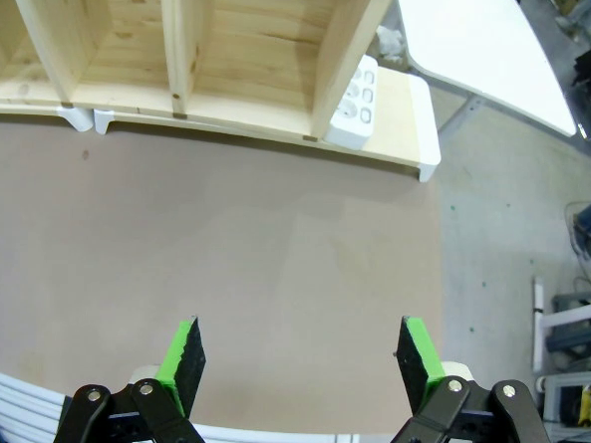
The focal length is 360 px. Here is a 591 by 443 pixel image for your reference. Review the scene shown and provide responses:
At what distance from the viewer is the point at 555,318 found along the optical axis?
147.0 centimetres

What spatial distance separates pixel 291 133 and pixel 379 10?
0.786ft

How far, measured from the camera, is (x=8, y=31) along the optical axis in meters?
0.414

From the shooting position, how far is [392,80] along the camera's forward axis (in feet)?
1.982

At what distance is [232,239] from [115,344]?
0.219 m

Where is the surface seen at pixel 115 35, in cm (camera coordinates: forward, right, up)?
(50.0, -30.3, 31.7)

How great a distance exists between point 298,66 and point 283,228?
0.857 feet

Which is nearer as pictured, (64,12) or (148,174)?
(64,12)

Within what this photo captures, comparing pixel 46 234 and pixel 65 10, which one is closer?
pixel 65 10

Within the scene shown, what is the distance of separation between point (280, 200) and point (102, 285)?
284 mm

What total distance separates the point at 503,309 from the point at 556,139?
1.569 metres

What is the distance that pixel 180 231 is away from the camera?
19.16 inches

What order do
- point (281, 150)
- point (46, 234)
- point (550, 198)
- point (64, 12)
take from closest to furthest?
point (64, 12) → point (46, 234) → point (281, 150) → point (550, 198)

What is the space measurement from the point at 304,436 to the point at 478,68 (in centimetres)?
90.0

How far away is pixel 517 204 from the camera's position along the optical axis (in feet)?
6.063

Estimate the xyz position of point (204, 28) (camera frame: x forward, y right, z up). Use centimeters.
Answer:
(45.8, -13.0, 27.9)

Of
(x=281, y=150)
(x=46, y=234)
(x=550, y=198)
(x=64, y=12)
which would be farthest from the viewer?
(x=550, y=198)

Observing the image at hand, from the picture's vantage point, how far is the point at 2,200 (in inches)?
17.27

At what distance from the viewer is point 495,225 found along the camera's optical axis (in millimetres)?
1753

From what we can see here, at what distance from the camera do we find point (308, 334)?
47.3cm

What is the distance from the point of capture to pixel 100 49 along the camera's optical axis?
48.5 cm

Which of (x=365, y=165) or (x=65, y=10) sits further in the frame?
(x=365, y=165)

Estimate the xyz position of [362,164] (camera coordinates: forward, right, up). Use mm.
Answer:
(586, 110, 94)
